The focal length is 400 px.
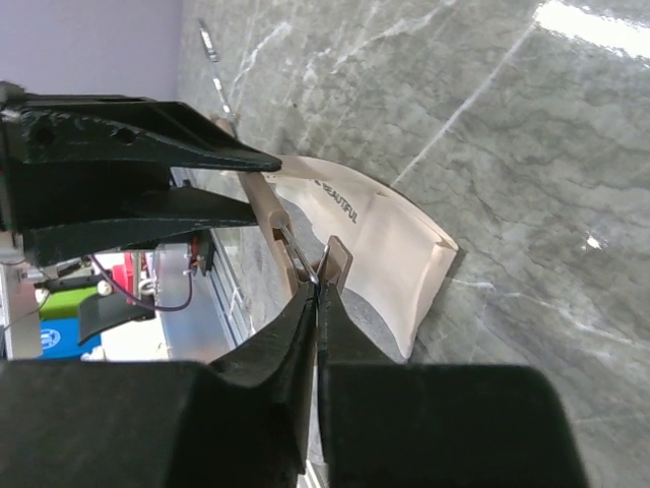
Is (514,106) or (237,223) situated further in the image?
(237,223)

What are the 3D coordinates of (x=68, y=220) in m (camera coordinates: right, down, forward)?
(-0.131, -0.011, 0.197)

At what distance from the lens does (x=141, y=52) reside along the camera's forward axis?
0.743m

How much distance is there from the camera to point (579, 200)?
6.18 inches

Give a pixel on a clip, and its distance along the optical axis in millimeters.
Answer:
(337, 259), 159 millimeters

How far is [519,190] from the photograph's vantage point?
0.178 m

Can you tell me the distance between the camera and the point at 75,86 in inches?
28.98

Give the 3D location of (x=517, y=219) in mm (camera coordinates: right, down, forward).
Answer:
(84, -10, 180)

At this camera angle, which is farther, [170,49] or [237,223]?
[170,49]

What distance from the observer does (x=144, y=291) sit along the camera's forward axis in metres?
1.326

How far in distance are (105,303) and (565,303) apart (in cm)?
194.4

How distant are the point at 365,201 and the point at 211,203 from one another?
0.101m

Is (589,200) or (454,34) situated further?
(454,34)

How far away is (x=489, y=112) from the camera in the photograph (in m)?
0.190

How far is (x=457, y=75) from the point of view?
20.4 centimetres

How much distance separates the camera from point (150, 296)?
1299 millimetres

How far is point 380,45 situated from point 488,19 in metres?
0.083

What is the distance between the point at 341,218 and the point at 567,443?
0.878ft
